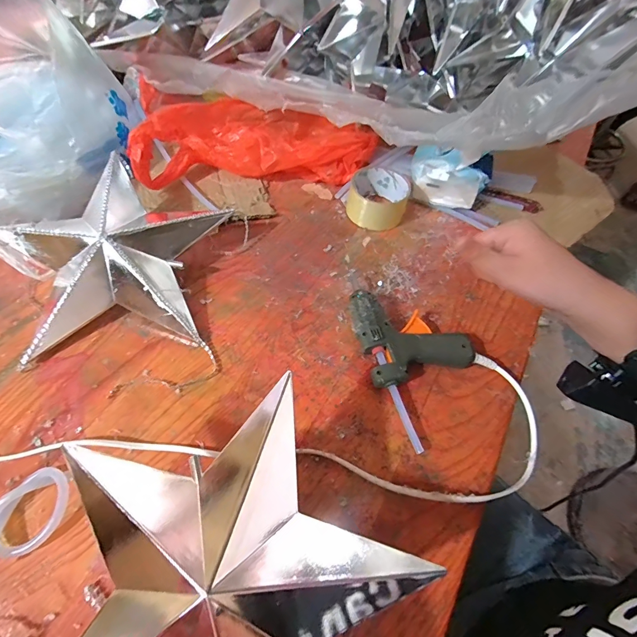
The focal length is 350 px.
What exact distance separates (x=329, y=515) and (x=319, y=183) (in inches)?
17.19

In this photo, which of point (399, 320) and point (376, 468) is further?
point (399, 320)

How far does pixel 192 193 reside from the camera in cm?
48.9

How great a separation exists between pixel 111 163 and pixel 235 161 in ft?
0.502

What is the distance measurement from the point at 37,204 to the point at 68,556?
1.223 ft

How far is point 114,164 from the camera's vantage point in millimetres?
420

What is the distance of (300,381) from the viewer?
36.0 cm

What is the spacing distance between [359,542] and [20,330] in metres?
0.397

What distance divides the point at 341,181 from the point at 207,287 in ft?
0.845

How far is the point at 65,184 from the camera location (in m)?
0.419

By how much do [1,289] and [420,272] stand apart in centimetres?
49.3

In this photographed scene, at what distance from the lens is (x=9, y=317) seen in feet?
1.239

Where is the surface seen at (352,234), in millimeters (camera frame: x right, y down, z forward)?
(46, -114, 478)

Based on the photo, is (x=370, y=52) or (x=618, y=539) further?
(x=618, y=539)

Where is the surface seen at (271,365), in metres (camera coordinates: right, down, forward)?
(-0.050, 0.049, 0.365)

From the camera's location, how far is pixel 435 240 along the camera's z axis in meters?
0.478

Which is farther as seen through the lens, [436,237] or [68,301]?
[436,237]

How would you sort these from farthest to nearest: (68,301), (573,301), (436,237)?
(436,237), (68,301), (573,301)

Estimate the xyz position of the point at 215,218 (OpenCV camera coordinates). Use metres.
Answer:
(-0.122, -0.119, 0.412)

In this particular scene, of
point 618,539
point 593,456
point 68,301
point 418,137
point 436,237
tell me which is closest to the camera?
point 68,301

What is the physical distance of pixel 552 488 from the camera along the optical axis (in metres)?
1.038

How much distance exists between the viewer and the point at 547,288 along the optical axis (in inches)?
12.15

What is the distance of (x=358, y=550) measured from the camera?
0.213 m
